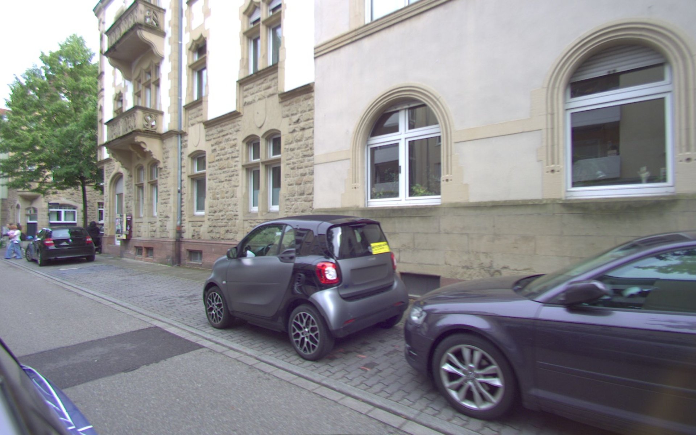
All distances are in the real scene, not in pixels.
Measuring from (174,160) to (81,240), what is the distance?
5077 millimetres

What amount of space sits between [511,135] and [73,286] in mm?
9901

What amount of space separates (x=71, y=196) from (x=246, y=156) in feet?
111

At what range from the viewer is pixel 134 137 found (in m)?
12.5

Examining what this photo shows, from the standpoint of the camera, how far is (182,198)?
12.5 metres

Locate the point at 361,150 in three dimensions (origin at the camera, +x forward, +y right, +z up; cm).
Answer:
(753, 39, 134)

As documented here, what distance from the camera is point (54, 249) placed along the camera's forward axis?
13090 millimetres

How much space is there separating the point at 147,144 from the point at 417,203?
1056cm

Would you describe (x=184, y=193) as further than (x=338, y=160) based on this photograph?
Yes

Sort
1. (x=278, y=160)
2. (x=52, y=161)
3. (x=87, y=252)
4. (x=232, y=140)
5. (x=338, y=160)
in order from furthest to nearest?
(x=52, y=161) → (x=87, y=252) → (x=232, y=140) → (x=278, y=160) → (x=338, y=160)

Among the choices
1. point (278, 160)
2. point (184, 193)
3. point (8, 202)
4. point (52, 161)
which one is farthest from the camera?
point (8, 202)

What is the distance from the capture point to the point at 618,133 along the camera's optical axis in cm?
778

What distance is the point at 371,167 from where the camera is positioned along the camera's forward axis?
7.66 metres

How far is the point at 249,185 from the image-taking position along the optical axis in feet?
33.8

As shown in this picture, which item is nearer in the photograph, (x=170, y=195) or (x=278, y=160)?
(x=278, y=160)

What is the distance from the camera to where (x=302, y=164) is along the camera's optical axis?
28.1 feet

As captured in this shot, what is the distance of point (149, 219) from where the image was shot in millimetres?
13775

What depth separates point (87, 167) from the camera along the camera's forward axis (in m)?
23.5

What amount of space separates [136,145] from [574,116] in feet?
46.5

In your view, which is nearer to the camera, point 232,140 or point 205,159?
point 232,140

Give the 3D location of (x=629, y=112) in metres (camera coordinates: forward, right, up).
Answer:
(7.69, 6.10, 2.14)

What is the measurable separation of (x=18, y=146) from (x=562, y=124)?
28109 millimetres

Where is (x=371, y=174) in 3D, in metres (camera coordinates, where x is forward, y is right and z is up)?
(7.61, 0.60, 0.84)
